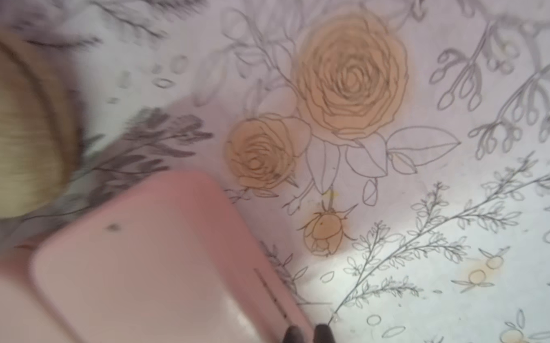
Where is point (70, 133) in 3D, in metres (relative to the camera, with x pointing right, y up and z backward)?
(-0.069, 0.012, -0.103)

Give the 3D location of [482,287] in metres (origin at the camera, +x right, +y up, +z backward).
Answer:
(0.090, -0.047, -0.106)

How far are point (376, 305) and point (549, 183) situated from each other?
82mm

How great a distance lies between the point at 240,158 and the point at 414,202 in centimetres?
7.1

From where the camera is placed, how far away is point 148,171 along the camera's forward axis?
111mm

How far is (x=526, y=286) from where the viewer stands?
0.103 m

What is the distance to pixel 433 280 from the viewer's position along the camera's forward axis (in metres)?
0.109

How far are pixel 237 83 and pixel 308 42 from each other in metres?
0.028

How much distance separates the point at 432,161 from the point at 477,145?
0.055ft

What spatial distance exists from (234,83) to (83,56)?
0.050m

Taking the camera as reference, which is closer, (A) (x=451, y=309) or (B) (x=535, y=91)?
(B) (x=535, y=91)

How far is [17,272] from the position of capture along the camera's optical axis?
0.094 m

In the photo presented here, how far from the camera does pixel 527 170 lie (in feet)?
0.305

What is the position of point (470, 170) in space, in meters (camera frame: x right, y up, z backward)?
(0.074, 0.000, -0.096)

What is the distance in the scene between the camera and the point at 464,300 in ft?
0.355

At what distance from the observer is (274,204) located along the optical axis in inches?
4.36

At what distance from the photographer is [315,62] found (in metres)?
0.097

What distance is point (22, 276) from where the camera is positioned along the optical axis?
0.093 metres

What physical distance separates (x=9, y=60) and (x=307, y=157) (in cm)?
9.3
